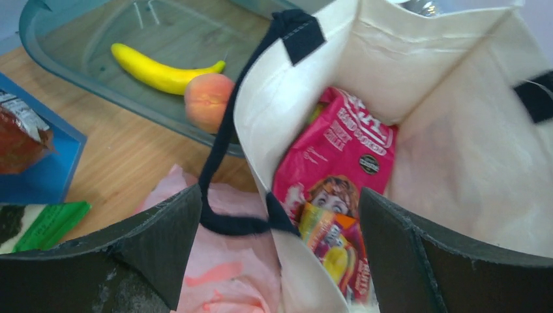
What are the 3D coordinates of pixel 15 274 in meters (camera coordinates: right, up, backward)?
(-0.043, -0.019, -0.045)

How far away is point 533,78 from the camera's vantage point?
9.27 inches

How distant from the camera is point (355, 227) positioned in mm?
375

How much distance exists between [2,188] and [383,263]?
440 mm

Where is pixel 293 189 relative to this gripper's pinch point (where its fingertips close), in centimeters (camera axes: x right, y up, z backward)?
(1.6, -2.0, -20.2)

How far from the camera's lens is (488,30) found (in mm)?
250

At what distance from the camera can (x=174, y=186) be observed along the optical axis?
313 mm

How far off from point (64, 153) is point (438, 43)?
0.457 m

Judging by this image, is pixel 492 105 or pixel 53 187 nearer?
pixel 492 105

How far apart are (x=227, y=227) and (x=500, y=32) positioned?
285 millimetres

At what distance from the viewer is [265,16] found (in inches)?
18.94

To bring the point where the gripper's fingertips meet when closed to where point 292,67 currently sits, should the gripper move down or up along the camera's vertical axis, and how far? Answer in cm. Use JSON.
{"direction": "up", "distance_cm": 10.1}

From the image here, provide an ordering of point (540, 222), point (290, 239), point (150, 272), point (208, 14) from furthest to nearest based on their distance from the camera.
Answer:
point (208, 14) → point (540, 222) → point (290, 239) → point (150, 272)

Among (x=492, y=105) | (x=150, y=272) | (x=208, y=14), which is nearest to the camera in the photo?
(x=150, y=272)

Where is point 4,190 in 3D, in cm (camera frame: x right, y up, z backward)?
(-33.5, -3.8, -33.7)

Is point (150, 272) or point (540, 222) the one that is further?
point (540, 222)

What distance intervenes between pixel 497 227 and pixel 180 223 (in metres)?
0.307

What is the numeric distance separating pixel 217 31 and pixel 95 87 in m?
0.223

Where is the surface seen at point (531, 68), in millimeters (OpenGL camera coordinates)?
(211, 76, -235)

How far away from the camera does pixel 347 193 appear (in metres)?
0.393

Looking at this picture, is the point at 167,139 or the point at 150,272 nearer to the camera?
the point at 150,272

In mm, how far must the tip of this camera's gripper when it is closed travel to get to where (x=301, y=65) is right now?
155

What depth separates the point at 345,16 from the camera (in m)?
0.257

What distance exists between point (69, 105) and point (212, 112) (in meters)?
0.215

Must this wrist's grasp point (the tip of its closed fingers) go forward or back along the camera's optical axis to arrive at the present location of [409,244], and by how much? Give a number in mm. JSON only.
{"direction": "back", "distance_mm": 59}

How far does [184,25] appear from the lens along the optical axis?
0.461 meters

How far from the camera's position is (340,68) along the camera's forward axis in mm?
335
